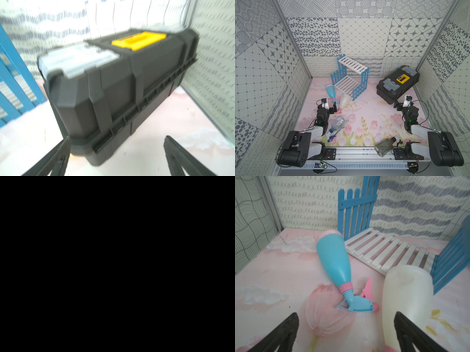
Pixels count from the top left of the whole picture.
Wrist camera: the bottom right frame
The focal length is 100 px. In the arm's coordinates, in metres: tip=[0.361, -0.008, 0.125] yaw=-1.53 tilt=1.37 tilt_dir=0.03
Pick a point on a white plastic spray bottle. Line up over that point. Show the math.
White plastic spray bottle: pixel (407, 297)
Spot straight below the gripper: (343, 349)
Gap right in the picture: about 0.103 m
Gap up in the picture: about 0.051 m
Picture right, in the arm's axes = (cos(yaw), sin(yaw)) = (cos(-1.53), sin(-1.53)) = (0.041, -0.999)
Picture up, in the arm's axes = (-sin(yaw), cos(yaw)) = (0.999, 0.041)
Move = gap right * picture right + gap up * picture up = 0.103 * (0.041, -0.999) + 0.051 * (0.999, 0.041) = (0.055, -0.101) m
New position = tip + move = (0.361, -0.008) + (0.055, -0.101) = (0.416, -0.109) m
Length of the move = sqrt(0.055^2 + (-0.101)^2) = 0.115 m
Lined up before the move (within 0.02 m)? 0.115 >= 0.02, so no
